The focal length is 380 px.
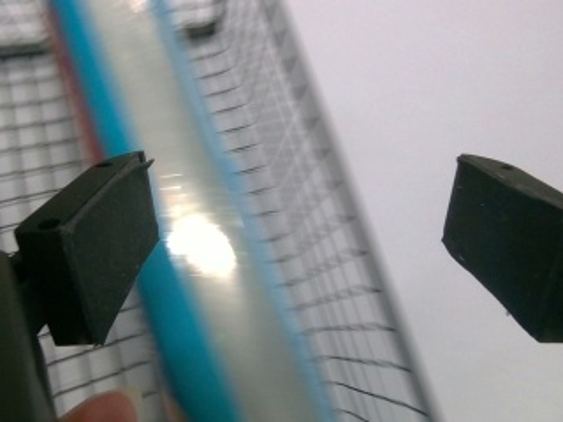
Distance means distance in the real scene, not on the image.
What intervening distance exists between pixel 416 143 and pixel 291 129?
0.08 metres

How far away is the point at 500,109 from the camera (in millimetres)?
273

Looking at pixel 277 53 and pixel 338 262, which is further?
pixel 277 53

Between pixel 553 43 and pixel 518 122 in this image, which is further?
pixel 553 43

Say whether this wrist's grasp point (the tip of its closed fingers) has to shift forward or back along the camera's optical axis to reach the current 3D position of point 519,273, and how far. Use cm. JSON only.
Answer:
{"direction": "back", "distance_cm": 2.6}

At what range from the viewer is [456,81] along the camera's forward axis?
0.889ft

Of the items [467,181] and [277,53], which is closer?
[467,181]

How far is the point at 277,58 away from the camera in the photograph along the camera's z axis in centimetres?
23.9

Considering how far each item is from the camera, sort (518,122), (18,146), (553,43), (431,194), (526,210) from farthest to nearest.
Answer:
(553,43) → (518,122) → (431,194) → (18,146) → (526,210)

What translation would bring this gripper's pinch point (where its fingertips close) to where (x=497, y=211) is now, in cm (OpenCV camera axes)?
(4.5, 0.5, -2.1)

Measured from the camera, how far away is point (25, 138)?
0.19 meters

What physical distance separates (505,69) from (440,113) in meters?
0.08

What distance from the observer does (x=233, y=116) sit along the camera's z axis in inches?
8.57

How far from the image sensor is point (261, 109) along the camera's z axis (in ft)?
0.73

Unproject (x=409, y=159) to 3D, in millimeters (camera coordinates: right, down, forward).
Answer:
(80, -33, 240)

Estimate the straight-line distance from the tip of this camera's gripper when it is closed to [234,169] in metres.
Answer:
0.11

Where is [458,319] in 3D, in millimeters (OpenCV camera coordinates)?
(99, 61, 214)

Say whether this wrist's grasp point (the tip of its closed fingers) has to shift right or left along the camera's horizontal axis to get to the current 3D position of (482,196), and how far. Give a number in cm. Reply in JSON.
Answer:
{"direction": "right", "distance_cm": 4.4}

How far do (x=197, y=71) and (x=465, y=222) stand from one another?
0.18 metres

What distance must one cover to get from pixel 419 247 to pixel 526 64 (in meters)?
0.19

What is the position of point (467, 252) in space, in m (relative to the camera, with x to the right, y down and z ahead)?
(0.047, 0.011, 0.097)

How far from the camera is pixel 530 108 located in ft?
0.92

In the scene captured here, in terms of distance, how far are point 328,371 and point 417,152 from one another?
144mm

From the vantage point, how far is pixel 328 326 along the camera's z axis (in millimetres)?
194

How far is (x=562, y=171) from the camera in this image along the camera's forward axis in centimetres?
26.9

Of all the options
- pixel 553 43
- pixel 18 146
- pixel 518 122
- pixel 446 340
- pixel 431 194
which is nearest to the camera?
pixel 18 146

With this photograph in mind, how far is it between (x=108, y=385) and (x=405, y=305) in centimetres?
15.1
